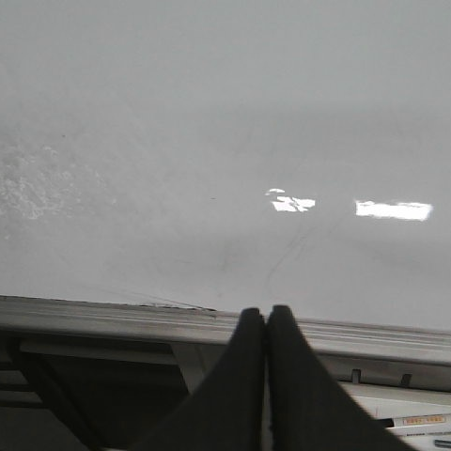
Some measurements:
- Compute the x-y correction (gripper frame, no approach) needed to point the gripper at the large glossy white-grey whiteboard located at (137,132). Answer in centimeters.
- left: 7.5 centimeters and up: 2.1 centimeters
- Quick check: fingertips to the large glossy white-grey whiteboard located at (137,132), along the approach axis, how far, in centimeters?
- 17.8 centimeters
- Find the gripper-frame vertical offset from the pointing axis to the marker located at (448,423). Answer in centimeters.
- down: 21.4 centimeters
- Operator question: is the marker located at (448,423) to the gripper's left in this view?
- no
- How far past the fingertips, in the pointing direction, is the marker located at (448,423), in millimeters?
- 188 millimeters
